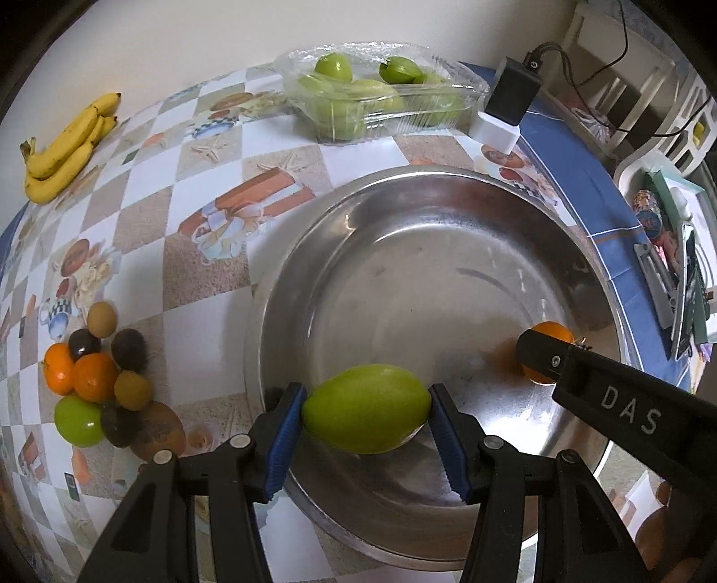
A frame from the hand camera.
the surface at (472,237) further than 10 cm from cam yes
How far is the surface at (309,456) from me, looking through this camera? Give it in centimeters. 11.3 cm
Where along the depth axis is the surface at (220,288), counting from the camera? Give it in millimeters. 153 mm
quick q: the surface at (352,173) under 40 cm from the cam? yes
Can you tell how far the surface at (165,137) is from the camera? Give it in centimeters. 19.8 cm
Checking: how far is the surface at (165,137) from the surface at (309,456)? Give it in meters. 0.340 m
